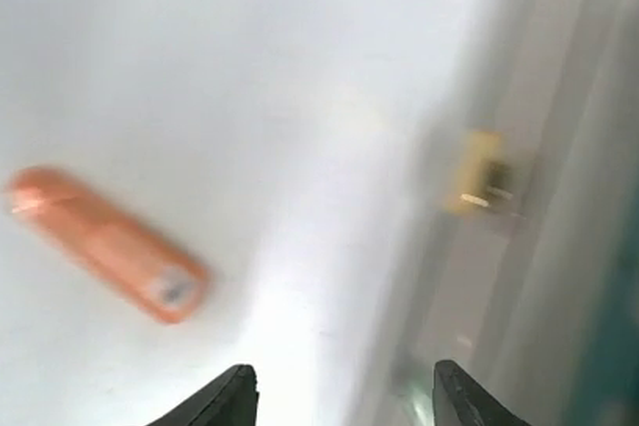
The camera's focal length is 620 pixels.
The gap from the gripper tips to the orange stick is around 0.15 meters.
